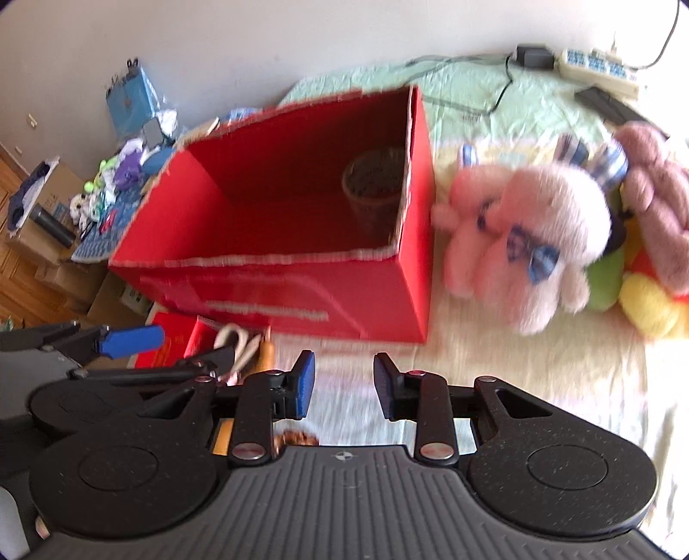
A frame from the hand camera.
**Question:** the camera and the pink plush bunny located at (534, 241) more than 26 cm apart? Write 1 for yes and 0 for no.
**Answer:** 0

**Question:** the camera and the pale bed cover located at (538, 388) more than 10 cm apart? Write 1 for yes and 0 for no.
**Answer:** 1

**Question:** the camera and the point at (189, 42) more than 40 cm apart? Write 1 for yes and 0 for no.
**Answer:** 1

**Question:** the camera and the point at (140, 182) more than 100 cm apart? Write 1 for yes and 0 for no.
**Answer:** 0

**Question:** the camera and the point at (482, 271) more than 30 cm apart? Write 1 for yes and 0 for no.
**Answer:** 0

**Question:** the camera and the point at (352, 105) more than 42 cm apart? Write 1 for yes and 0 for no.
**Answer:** 0

